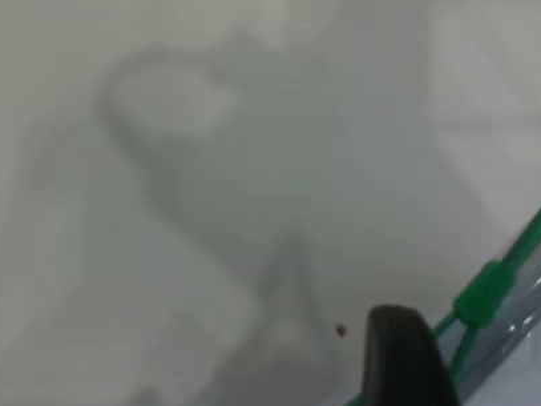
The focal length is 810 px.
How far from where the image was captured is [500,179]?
0.326m

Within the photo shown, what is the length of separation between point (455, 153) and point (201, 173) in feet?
0.336

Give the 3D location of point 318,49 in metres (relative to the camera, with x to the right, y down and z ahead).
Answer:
(0.019, -0.062, 0.331)

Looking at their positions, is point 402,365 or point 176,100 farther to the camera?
point 176,100

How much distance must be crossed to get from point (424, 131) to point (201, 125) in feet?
0.296

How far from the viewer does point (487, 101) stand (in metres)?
0.340

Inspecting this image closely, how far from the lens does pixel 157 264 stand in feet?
0.935

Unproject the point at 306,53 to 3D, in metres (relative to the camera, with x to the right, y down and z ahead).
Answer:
(0.015, -0.060, 0.329)

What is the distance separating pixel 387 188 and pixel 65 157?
121 mm

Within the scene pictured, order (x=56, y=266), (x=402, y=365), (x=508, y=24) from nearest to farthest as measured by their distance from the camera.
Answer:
(x=402, y=365) → (x=56, y=266) → (x=508, y=24)

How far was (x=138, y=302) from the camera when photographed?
279 mm

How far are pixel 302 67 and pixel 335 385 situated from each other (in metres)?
0.124

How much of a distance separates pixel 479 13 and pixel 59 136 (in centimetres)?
18.8

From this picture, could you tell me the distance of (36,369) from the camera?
265 millimetres

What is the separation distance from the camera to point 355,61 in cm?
33.3

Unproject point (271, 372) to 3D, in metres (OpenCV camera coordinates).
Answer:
(0.000, 0.059, 0.285)

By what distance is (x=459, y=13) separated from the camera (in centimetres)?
35.3

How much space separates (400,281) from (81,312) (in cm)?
11.4

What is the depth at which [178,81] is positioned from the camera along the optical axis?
12.18 inches

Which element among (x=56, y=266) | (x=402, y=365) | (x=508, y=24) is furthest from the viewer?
(x=508, y=24)

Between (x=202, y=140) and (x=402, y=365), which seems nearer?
(x=402, y=365)

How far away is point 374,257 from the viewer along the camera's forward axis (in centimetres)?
30.1
